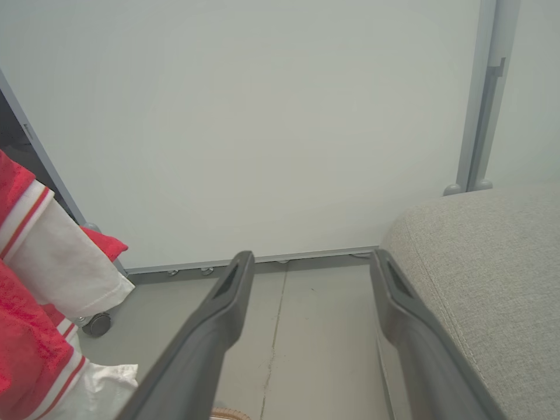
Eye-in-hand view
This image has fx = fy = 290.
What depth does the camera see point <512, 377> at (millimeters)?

179 millimeters

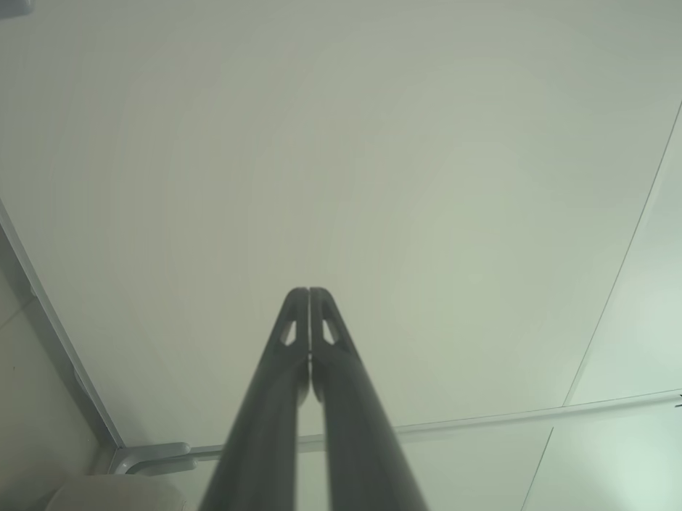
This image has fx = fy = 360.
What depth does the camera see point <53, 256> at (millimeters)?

598 millimeters

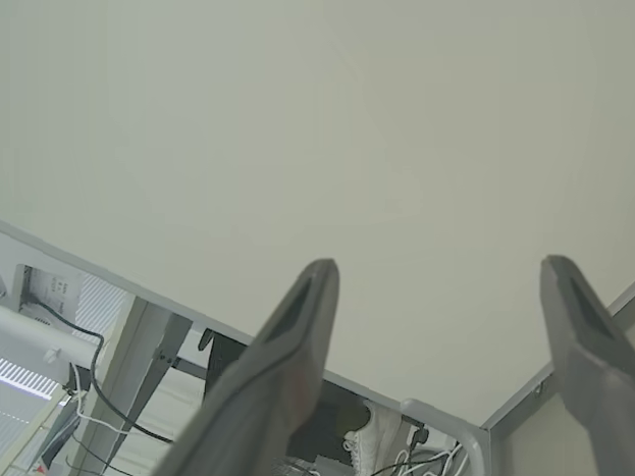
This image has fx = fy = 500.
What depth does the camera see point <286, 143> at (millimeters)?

722 millimeters

